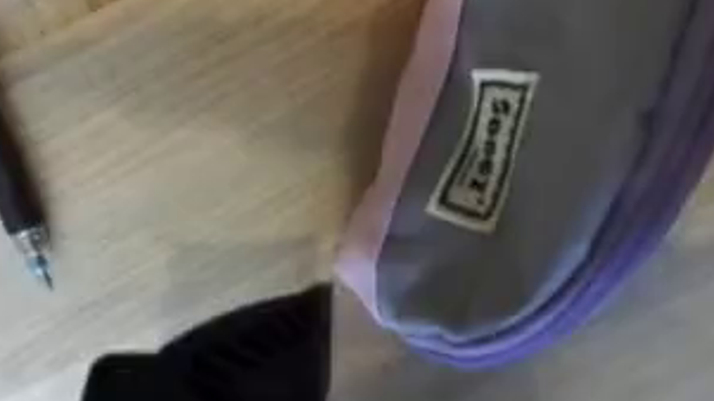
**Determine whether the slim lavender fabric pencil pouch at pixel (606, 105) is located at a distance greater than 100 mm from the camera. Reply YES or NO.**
YES.

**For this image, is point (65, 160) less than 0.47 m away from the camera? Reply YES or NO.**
YES.

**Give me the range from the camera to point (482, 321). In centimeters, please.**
Somewhere near 20.9 cm.

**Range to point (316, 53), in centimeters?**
Looks like 27.1 cm.

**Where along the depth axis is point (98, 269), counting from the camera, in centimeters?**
I'd say 26.7 cm.

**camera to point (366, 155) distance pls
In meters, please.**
It's roughly 0.274 m from the lens.

